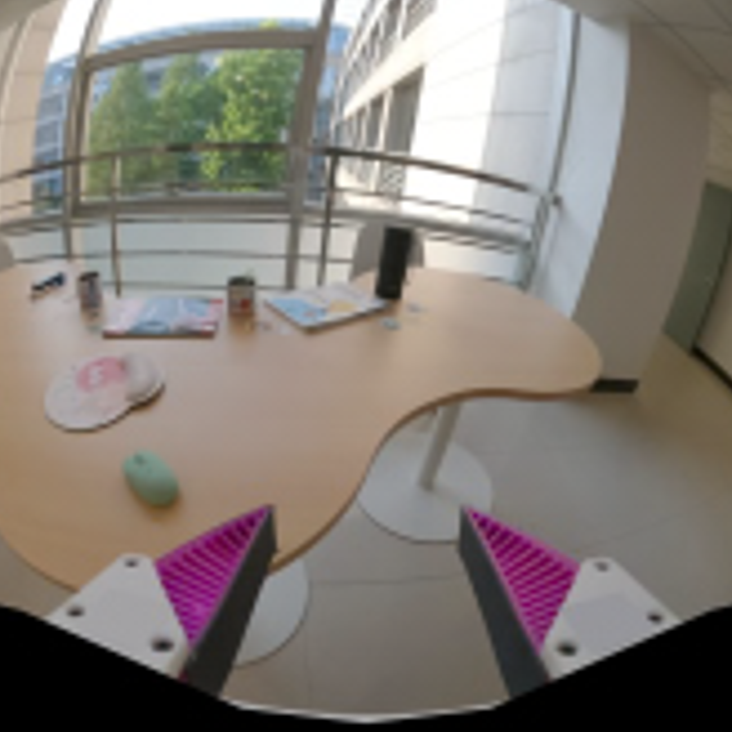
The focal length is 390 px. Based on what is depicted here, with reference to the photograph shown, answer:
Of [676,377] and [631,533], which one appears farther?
[676,377]

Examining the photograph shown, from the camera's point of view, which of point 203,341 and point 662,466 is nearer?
point 203,341

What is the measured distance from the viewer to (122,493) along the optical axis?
425 millimetres

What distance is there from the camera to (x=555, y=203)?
2.148m

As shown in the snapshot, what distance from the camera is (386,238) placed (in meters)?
1.045

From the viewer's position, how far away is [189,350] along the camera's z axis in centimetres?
74.3

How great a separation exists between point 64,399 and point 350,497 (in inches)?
20.96

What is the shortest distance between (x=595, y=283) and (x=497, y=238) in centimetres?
74.5

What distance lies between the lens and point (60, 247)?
191.3cm

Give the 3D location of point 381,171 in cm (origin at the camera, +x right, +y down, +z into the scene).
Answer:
(9.1, -113.8, 209.3)

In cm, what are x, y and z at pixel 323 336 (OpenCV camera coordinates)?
(-9.4, -6.5, 86.7)

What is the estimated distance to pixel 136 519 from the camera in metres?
0.397

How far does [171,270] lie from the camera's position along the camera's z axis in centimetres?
216.7

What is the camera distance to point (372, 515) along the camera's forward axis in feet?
4.417

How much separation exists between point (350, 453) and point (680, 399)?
3.357 m

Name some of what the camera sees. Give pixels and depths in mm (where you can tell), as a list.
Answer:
- table [292,399]: 660 mm
- mouse [153,475]: 428 mm
- window wall [247,95]

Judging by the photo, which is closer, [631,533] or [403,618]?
[403,618]

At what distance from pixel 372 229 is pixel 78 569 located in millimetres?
1753
